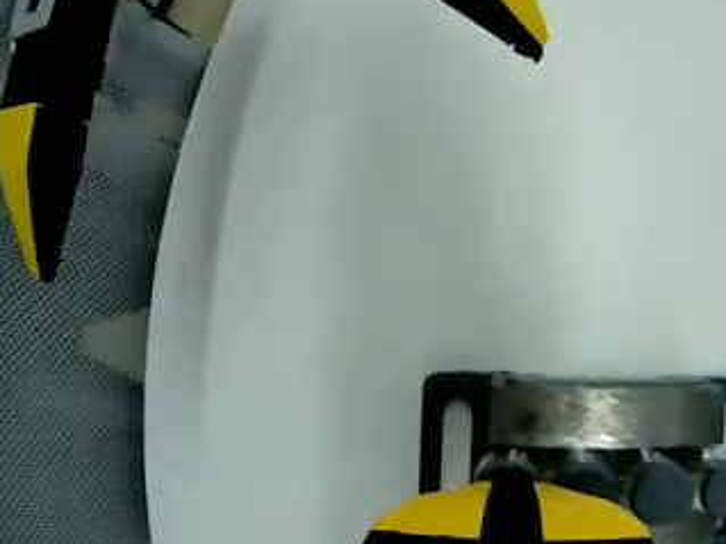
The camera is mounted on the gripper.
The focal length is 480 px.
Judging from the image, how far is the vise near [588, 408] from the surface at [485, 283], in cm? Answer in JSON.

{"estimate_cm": 7.5}

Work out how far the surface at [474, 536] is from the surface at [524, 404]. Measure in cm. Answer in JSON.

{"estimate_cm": 7.0}

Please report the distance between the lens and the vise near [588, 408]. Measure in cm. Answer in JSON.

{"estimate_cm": 13.4}

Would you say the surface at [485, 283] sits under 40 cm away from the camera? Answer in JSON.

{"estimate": true}

